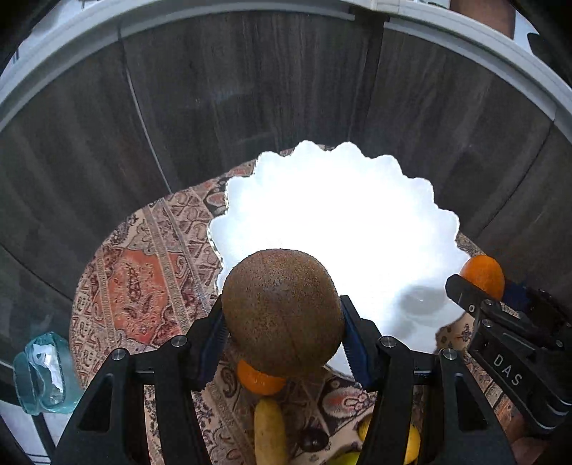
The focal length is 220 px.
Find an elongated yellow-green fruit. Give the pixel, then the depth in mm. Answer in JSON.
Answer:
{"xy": [270, 429], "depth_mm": 137}

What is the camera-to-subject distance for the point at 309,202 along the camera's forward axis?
0.285m

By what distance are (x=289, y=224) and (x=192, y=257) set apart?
0.127 m

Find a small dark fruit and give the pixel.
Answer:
(312,438)

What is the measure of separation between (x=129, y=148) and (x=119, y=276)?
193 mm

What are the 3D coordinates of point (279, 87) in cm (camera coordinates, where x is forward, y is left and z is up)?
(31.5, 0.7, 27.2)

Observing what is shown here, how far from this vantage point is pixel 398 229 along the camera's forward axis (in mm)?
267

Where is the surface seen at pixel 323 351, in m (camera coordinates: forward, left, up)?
(0.083, -0.017, -0.045)

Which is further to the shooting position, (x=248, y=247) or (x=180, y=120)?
(x=180, y=120)

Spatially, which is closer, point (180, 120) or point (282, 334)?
point (282, 334)

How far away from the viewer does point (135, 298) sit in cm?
22.0

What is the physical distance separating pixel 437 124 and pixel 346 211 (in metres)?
0.257

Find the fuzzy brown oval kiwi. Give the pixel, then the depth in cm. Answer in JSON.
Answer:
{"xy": [282, 311], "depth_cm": 8.2}

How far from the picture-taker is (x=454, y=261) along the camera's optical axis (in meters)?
0.197

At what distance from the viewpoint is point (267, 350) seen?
8.1 cm

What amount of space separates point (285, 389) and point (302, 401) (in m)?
0.022

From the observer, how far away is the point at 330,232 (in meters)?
0.273

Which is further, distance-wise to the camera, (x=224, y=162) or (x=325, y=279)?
(x=224, y=162)

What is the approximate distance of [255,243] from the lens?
0.240 metres

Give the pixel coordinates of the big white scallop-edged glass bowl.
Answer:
(332, 222)

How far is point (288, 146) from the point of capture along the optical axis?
438 millimetres
